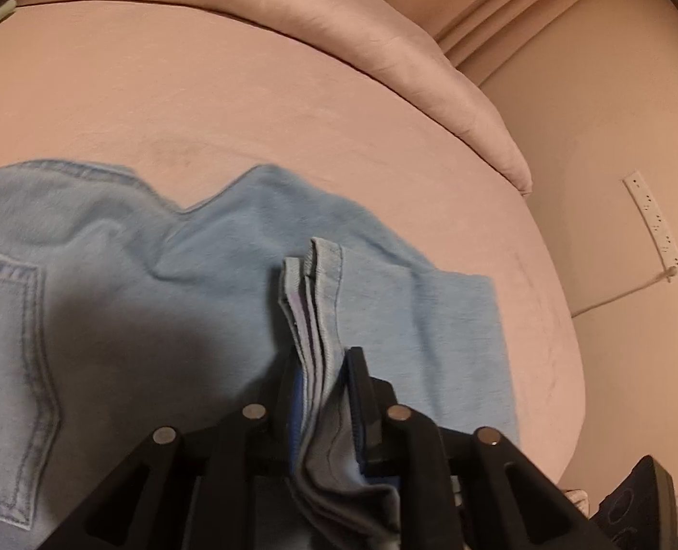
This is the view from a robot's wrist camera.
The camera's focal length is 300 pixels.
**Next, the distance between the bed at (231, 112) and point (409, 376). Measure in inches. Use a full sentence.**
The direct distance between the bed at (231, 112) and point (409, 376) works out to 8 inches.

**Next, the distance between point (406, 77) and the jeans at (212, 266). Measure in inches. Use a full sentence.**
The direct distance between point (406, 77) and the jeans at (212, 266) works out to 18 inches.

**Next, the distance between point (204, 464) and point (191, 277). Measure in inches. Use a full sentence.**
The direct distance between point (204, 464) and point (191, 277) works out to 3 inches.

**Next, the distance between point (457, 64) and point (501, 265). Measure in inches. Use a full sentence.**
The direct distance between point (457, 64) and point (501, 265) works out to 51 inches.

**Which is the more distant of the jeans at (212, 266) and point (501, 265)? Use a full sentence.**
Comparing point (501, 265) and the jeans at (212, 266), the more distant object is point (501, 265).

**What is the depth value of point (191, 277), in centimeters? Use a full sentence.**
From where the picture was taken, point (191, 277) is about 11 centimeters away.

